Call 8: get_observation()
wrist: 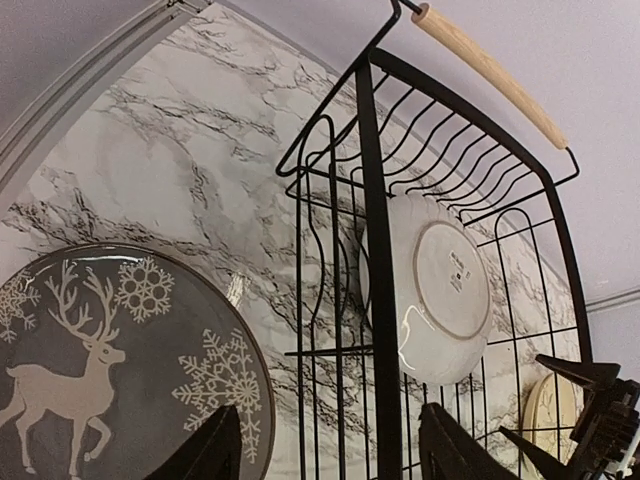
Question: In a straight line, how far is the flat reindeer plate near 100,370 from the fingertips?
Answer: Around 0.183 m.

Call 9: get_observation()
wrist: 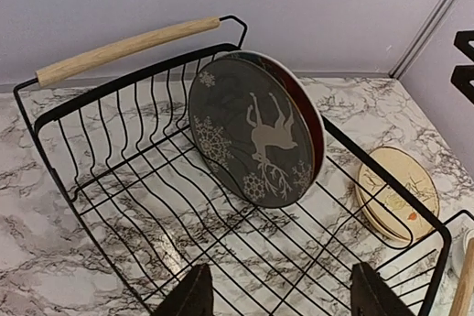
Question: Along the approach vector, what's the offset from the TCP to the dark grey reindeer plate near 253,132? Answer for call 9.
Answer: Around 0.298 m.

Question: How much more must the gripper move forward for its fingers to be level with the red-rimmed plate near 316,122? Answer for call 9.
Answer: Around 0.246 m.

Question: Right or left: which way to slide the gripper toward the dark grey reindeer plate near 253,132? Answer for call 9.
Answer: Left.

